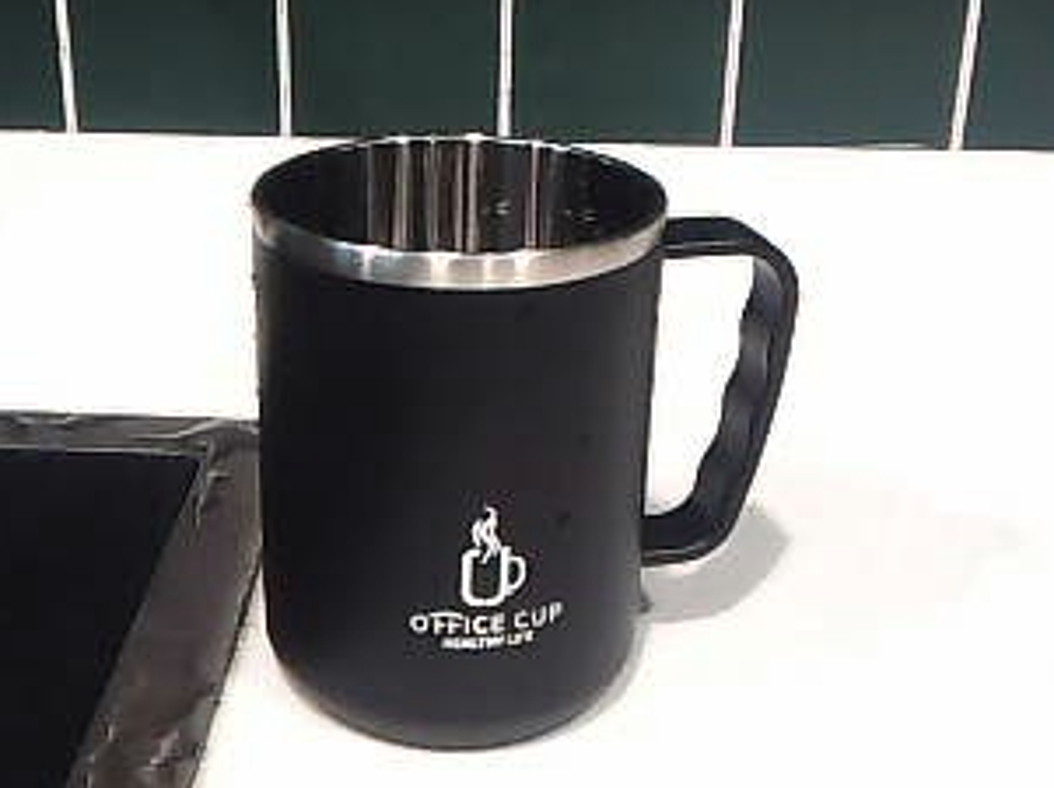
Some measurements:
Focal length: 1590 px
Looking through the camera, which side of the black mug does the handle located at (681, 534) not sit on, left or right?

Left.

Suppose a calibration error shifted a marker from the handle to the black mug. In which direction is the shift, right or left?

Left.

